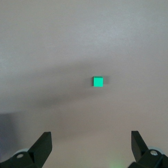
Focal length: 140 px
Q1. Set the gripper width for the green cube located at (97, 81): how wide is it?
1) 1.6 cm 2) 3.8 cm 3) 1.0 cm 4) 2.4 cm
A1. 2

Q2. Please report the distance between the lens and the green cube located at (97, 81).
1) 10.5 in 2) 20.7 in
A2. 2

